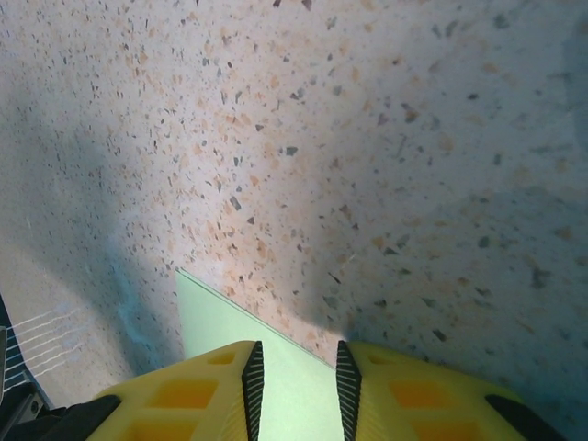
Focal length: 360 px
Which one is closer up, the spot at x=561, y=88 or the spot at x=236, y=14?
The spot at x=561, y=88

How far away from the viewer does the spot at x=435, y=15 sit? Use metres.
0.059 m

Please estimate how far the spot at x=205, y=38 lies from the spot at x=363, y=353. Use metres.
0.090 m

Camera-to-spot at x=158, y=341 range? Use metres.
0.178 m

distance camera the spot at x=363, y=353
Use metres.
0.080 m

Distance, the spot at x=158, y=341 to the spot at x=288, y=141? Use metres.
0.137 m

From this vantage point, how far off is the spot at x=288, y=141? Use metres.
0.087 m

